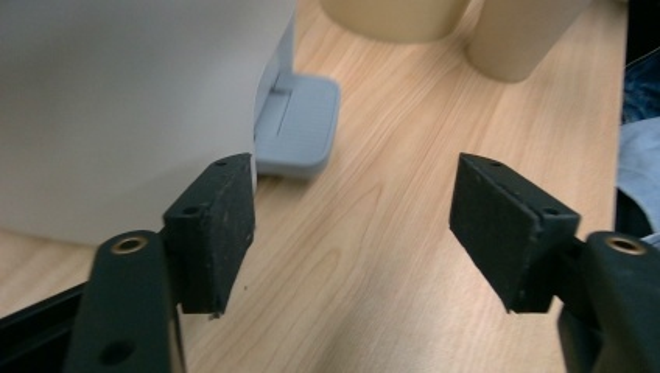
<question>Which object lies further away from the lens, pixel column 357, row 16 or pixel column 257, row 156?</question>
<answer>Pixel column 357, row 16</answer>
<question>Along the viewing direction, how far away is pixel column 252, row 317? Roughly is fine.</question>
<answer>15 centimeters</answer>
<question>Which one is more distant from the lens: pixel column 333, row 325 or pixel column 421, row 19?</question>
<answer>Pixel column 421, row 19</answer>
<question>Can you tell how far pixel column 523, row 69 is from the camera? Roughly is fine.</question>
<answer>25 centimeters</answer>
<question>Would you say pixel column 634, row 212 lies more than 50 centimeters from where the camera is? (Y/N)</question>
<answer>N</answer>
